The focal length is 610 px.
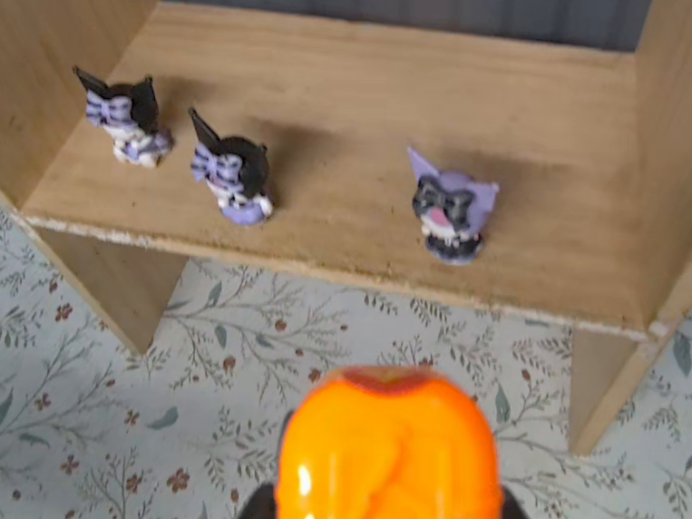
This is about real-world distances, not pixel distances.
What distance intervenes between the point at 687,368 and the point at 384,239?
0.32 m

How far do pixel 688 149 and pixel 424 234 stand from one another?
13.7 cm

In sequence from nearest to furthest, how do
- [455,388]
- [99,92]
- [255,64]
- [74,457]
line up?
[455,388] → [99,92] → [255,64] → [74,457]

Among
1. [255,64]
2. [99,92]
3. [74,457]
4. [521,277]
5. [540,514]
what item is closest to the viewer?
[521,277]

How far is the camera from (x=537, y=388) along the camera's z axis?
521mm

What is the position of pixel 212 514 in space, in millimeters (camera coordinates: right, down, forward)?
(-100, 179, 509)

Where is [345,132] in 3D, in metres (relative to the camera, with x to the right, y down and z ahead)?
(0.000, -0.080, 0.396)

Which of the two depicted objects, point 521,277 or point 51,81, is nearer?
point 521,277

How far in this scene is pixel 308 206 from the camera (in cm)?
37.0

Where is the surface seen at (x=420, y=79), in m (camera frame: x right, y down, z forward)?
(0.052, -0.119, 0.411)

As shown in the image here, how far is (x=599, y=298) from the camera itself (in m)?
0.32

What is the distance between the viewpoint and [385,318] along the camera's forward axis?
1.866 feet

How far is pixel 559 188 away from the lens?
357mm

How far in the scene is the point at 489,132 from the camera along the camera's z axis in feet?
1.26

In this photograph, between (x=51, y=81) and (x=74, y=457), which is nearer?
(x=51, y=81)

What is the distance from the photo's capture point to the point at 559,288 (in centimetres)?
32.7

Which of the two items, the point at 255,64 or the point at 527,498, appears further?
the point at 527,498

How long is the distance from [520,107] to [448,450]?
355 mm

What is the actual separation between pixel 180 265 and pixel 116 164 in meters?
0.22

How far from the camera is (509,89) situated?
1.305 ft

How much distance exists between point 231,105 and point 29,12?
129 mm

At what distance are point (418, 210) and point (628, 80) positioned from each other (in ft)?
0.65

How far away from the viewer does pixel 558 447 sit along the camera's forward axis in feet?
1.63
